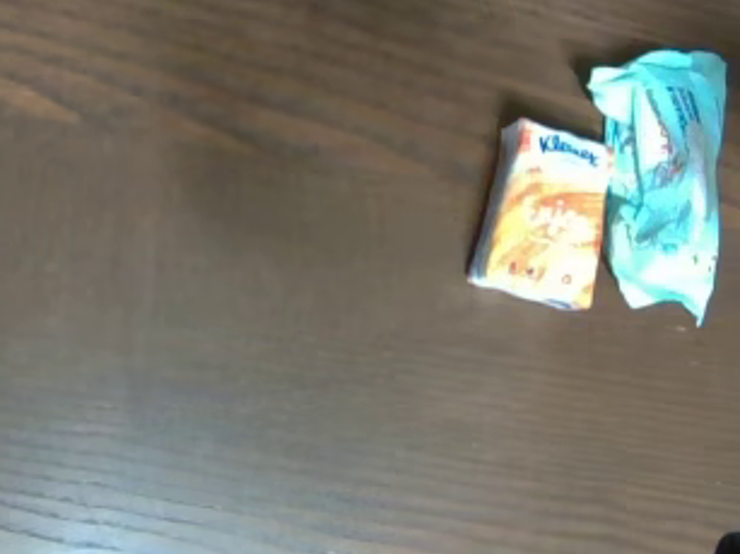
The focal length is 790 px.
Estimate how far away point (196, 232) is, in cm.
34.6
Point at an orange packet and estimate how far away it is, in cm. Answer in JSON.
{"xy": [541, 237], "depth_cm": 33.3}
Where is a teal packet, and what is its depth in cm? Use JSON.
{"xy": [659, 95], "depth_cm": 33.7}
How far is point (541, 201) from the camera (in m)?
0.333
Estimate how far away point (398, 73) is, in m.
0.363
